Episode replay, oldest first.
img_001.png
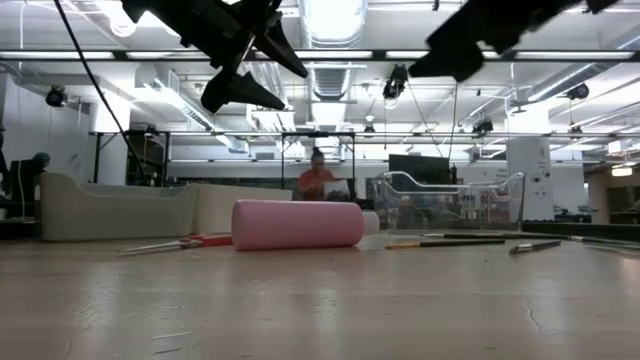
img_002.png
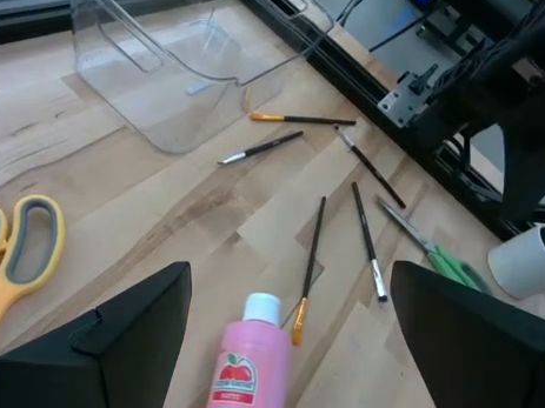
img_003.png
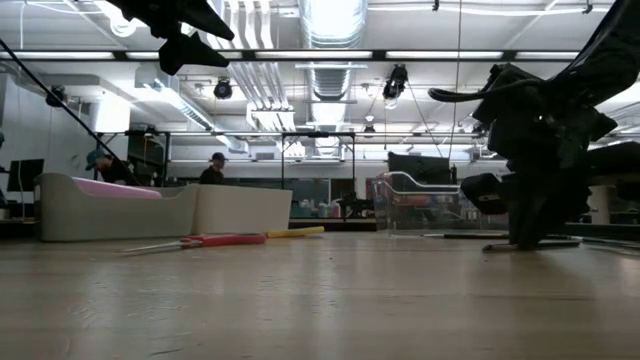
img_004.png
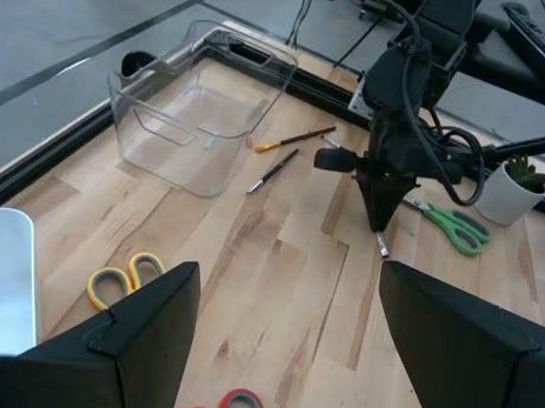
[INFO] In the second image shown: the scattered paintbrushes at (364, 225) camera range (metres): 0.431
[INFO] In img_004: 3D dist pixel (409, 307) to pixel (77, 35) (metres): 2.611
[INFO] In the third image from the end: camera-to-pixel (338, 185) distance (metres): 0.455
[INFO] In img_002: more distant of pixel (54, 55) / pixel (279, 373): pixel (54, 55)
